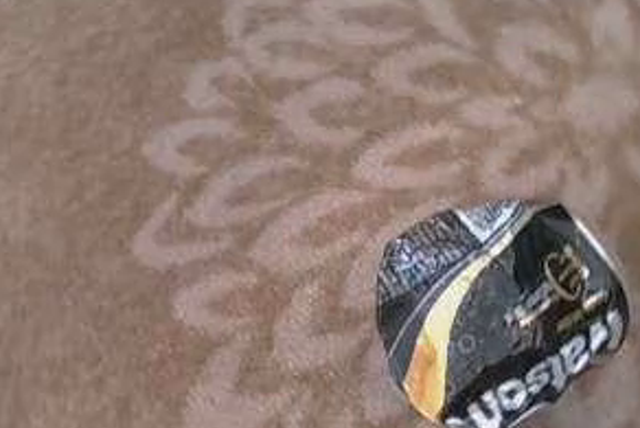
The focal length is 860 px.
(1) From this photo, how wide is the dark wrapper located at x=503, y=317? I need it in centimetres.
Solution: 9.4 centimetres
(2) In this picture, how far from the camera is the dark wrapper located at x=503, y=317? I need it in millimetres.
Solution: 321 millimetres
